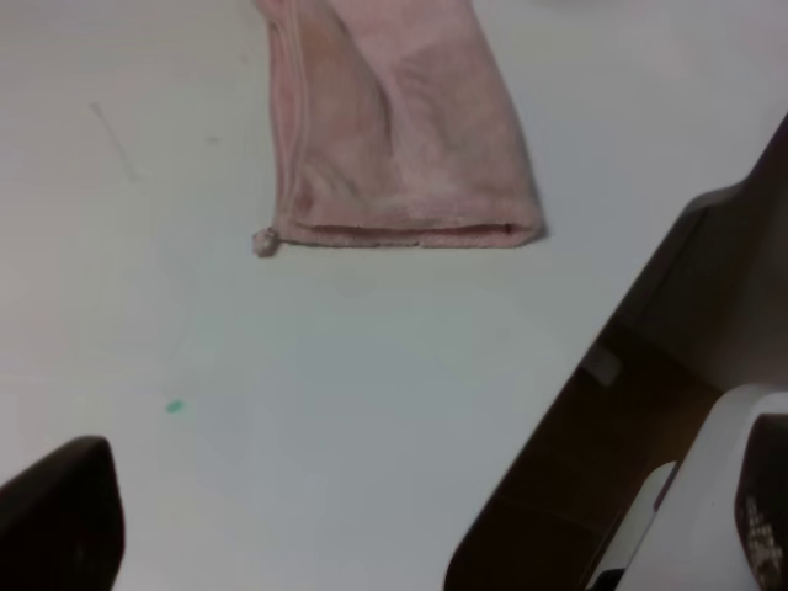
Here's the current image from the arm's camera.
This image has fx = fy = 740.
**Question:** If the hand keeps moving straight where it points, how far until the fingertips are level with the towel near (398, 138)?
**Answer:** About 16.1 in

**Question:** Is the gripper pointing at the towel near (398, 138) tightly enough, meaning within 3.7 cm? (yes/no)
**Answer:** Yes

